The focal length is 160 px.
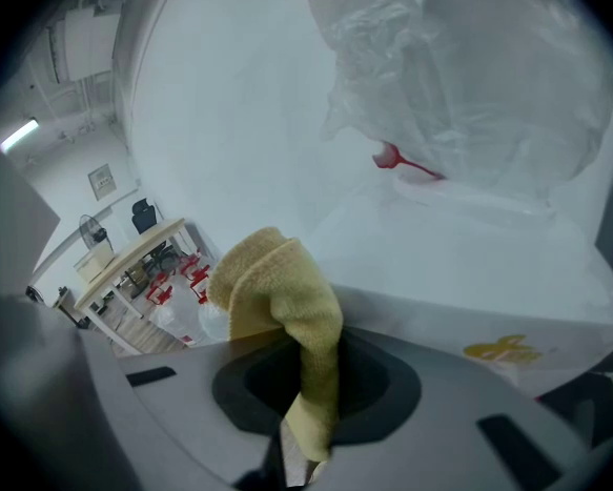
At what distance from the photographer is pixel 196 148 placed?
583 mm

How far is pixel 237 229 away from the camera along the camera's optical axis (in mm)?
738

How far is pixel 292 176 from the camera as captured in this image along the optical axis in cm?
40.1

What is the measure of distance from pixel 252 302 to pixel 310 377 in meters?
0.060

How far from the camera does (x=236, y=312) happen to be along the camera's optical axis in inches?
3.39

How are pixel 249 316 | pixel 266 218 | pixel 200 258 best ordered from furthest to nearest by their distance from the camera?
pixel 200 258, pixel 266 218, pixel 249 316

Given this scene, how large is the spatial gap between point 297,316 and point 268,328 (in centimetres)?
2.5

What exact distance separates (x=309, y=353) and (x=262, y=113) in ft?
1.608

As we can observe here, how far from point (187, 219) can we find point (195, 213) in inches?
10.26

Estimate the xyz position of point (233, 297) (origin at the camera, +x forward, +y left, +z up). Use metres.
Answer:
(0.085, 0.042, -0.029)

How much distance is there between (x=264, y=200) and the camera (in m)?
0.516

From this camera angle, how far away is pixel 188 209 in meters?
1.000

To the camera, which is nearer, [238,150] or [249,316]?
[249,316]

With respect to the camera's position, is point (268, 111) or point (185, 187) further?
point (185, 187)

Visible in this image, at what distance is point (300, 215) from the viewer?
46.3 centimetres

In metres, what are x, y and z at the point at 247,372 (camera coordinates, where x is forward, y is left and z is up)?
(0.054, 0.025, -0.052)

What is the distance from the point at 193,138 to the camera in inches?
21.63

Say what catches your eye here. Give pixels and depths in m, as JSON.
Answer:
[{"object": "yellow cloth", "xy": [286, 308], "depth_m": 0.085}]
